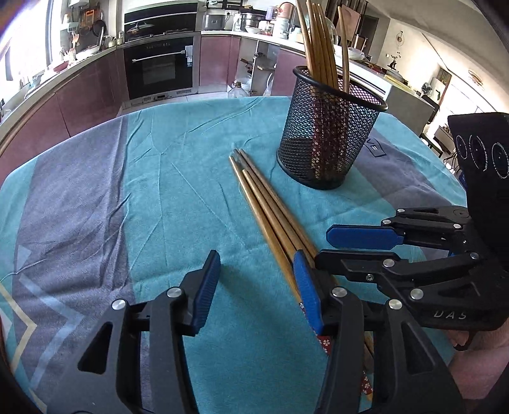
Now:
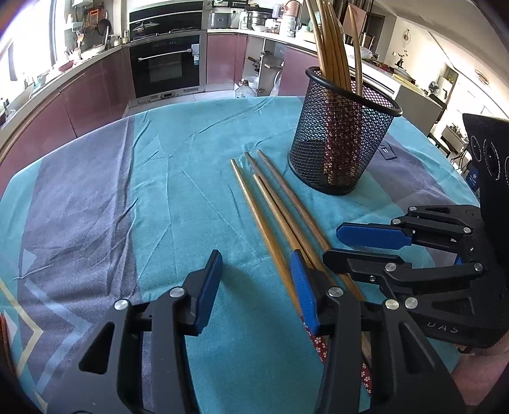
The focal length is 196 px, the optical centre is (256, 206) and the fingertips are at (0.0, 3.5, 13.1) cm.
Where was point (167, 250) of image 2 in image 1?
[158, 242]
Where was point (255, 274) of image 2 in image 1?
[244, 267]
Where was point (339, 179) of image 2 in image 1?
[326, 173]
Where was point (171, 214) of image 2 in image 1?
[162, 208]
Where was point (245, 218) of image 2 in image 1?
[234, 212]
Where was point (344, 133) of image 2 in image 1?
[331, 129]
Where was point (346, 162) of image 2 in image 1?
[333, 157]
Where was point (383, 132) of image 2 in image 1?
[368, 127]
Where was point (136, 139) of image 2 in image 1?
[129, 138]
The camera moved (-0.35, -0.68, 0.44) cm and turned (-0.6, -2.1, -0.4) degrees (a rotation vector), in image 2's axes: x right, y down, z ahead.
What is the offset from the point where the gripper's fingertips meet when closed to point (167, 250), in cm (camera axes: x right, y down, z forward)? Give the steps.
Same point in image 1: (158, 242)
Lens distortion: significant, but it mostly cancels in the depth
Corrected for the turn = (158, 242) rotated by (0.6, 2.1, 0.4) degrees = (167, 239)
Parallax in y = 239 - 250 = -11 px
Pixels from centre = 239 - 206 = 33 px
Depth = (focal length * move down - pixels from centre * move ahead) / parallax = (196 * (-0.68) - 33 * 0.44) / (-11) = (-133.28 - 14.52) / (-11) = -147.8 / (-11) = 13.4 cm
Right of the camera ≈ -6.7 cm
Down from the camera ≈ 3.3 cm
From the fingertips = (right, down, depth) - fingertips = (-6.7, 3.3, 13.4) - (0.0, 3.5, 13.1) = (-6.7, -0.2, 0.3) cm
Between the fingers? no
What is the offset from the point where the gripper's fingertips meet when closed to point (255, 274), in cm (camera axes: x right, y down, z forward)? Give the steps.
Same point in image 1: (244, 267)
Lens distortion: too large to triangulate
Depth by eye ≈ 12.8 cm
Right of the camera ≈ -0.1 cm
Down from the camera ≈ 4.7 cm
From the fingertips = (right, down, depth) - fingertips = (-0.1, 4.7, 12.8) - (0.0, 3.5, 13.1) = (-0.1, 1.2, -0.3) cm
Between the fingers? maybe
